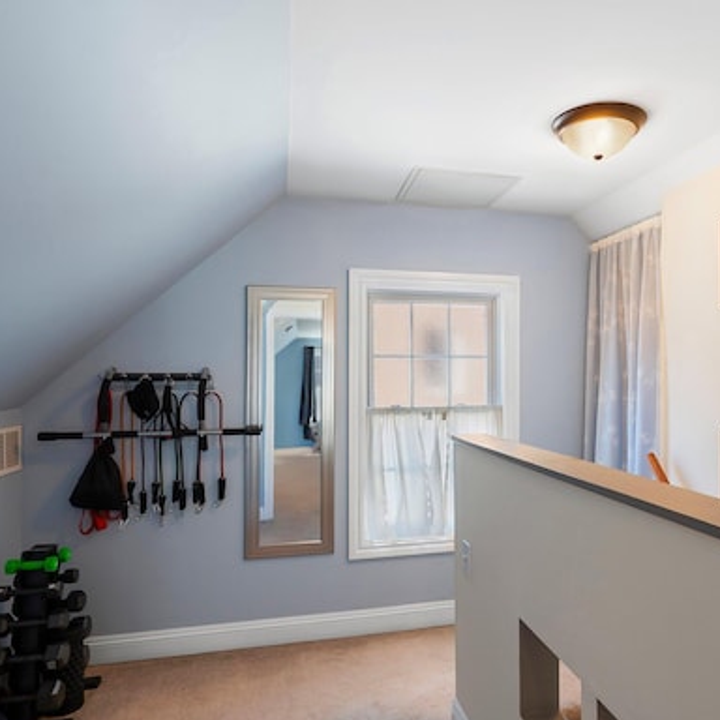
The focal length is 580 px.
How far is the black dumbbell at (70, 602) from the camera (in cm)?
256.4
